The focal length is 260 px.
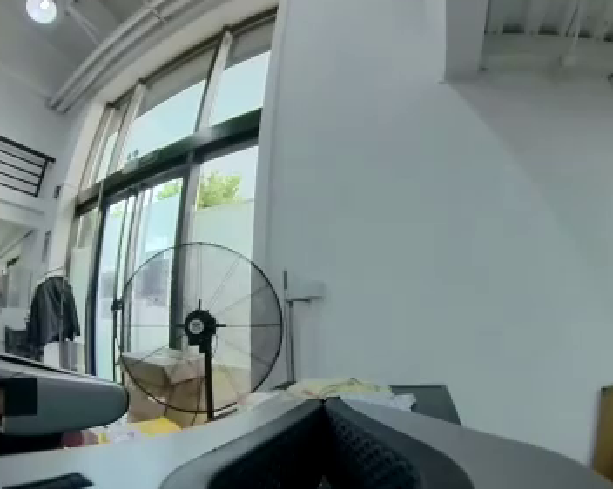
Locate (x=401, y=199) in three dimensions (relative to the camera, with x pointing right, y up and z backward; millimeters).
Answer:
(443, 219, -1191)

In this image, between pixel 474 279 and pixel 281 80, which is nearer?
pixel 474 279

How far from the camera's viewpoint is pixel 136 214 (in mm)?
2359

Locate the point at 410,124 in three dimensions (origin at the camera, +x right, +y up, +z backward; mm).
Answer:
(527, 636, -1260)

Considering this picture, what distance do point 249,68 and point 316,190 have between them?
1.79 meters

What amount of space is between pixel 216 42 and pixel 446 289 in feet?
11.65

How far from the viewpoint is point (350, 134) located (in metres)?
1.37

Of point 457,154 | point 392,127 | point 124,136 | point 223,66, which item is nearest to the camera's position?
point 457,154

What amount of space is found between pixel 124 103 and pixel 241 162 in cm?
291.0

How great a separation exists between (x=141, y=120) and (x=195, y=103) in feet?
3.18

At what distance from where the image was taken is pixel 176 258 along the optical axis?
1932 millimetres

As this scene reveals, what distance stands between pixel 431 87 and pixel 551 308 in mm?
1277

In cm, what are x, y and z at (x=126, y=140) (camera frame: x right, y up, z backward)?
(-224.0, 131.2, -290.4)

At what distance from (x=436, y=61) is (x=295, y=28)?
45.29 inches

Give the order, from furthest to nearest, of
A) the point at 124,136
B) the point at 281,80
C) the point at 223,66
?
the point at 124,136 > the point at 223,66 > the point at 281,80

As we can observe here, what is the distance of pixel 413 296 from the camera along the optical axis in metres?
1.07

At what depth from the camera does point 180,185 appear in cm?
222.1

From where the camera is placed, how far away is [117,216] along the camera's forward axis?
250.5 cm

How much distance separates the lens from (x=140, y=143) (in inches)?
106.68

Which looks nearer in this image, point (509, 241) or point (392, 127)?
point (509, 241)

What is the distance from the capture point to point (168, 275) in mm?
1954

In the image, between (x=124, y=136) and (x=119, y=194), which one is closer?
(x=119, y=194)

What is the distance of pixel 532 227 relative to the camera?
94.0 cm
